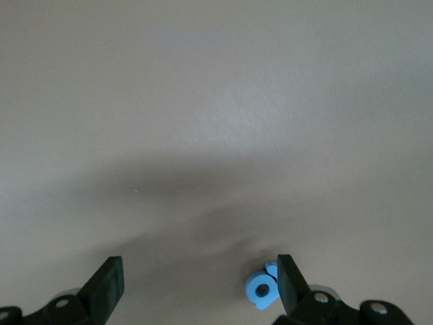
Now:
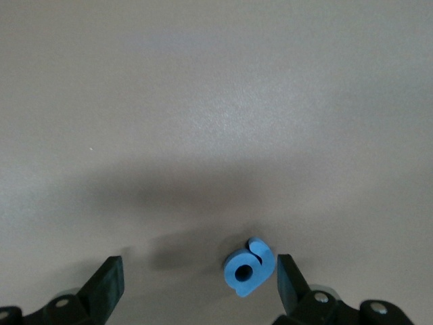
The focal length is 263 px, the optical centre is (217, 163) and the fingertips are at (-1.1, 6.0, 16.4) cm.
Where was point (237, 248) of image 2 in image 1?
[256, 270]
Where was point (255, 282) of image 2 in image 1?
[271, 297]
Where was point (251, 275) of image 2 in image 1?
[268, 292]
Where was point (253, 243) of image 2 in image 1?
[270, 266]
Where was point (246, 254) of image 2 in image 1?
[264, 275]
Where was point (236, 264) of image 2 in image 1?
[256, 283]
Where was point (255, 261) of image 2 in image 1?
[271, 281]
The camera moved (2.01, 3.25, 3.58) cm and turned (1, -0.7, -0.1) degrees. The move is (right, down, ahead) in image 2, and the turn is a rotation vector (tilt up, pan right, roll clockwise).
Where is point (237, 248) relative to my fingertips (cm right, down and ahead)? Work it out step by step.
In image 1: (256, 270)
Lens distortion: small
Without the rotation = (256, 270) rotated by (-1, 0.7, 0.1) degrees = (259, 276)
Disparity in y = 276 − 248 = 28 px
Pixels from centre = 276 − 163 = 113 px
Depth = (focal length × move down − pixels from centre × move ahead) ÷ disparity = (263 × 3.25 − 113 × 3.58) ÷ 28 = (854.75 − 404.54) ÷ 28 = 450.21 ÷ 28 = 16.1 cm
Right of the camera = (x − centre x) × depth ÷ focal length = (237 − 217) × 16.1 ÷ 263 = 1.2 cm
Down from the camera = (y − centre y) × depth ÷ focal length = (248 − 163) × 16.1 ÷ 263 = 5.2 cm
Offset = (right, down, depth) − fingertips = (1.2, 5.2, 16.1) − (-1.1, 6.0, 16.4) = (2.3, -0.8, -0.3) cm
Is that point where the fingertips would close? maybe
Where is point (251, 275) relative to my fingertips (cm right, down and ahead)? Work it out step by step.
In image 1: (268, 292)
Lens distortion: small
Without the rotation = (268, 292) rotated by (-1, 0.7, 0.1) degrees = (272, 298)
Disparity in y = 298 − 275 = 23 px
Pixels from centre = 298 − 163 = 135 px
Depth = (focal length × move down − pixels from centre × move ahead) ÷ disparity = (263 × 3.25 − 135 × 3.58) ÷ 23 = (854.75 − 483.3) ÷ 23 = 371.45 ÷ 23 = 16.1 cm
Right of the camera = (x − centre x) × depth ÷ focal length = (251 − 217) × 16.1 ÷ 263 = 2.1 cm
Down from the camera = (y − centre y) × depth ÷ focal length = (275 − 163) × 16.1 ÷ 263 = 6.9 cm
Offset = (right, down, depth) − fingertips = (2.1, 6.9, 16.1) − (-1.1, 6.0, 16.4) = (3.2, 0.9, -0.3) cm
Is that point where the fingertips would close? maybe
